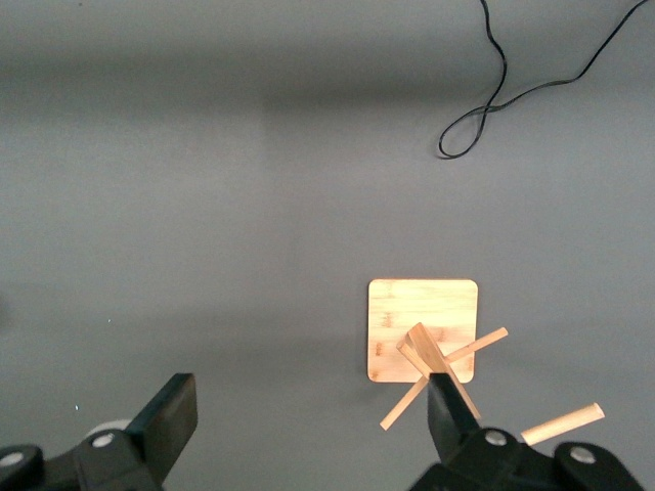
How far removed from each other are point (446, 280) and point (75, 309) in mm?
576

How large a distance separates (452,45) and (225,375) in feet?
1.948

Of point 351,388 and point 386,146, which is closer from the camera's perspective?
point 386,146

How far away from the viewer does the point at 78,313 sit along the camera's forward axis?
0.621 metres

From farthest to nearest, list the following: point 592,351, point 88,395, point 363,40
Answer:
point 88,395 → point 592,351 → point 363,40

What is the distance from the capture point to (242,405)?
2.065 feet

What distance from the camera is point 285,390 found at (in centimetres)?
62.2

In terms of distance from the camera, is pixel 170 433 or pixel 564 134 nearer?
pixel 170 433

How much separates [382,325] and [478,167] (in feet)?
0.884

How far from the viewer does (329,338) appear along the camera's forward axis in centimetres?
60.8

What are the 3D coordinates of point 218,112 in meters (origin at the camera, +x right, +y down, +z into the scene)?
(-0.162, -0.195, 0.571)

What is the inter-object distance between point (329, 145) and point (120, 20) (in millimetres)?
347

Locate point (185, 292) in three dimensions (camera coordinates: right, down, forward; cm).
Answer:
(-22.3, 6.9, 60.9)

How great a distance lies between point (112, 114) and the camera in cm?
57.8

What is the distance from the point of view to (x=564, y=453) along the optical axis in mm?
97

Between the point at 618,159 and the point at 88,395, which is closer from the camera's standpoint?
the point at 618,159

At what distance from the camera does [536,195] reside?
22.34 inches

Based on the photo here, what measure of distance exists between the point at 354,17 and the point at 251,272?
0.392 meters

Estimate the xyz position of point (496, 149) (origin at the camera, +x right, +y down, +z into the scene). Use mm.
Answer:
(237, -138, 561)

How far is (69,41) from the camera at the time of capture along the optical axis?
56.7 cm

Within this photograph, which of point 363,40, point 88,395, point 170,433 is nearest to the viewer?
point 170,433

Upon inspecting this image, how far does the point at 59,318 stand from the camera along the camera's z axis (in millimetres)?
623

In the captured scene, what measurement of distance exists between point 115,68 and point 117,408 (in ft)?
1.737
